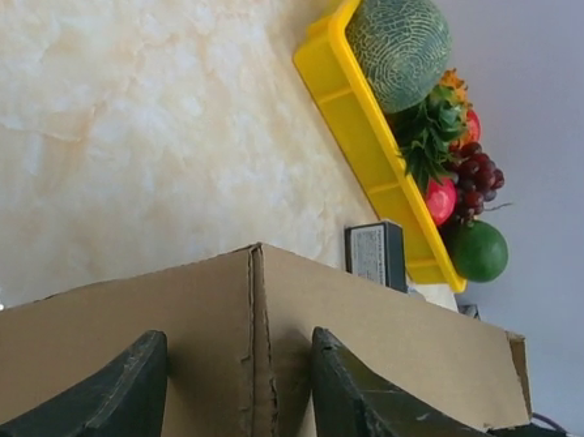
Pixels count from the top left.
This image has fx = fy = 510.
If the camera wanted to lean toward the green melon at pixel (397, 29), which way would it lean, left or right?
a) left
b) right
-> b
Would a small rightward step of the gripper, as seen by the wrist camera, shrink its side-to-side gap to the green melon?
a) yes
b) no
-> a
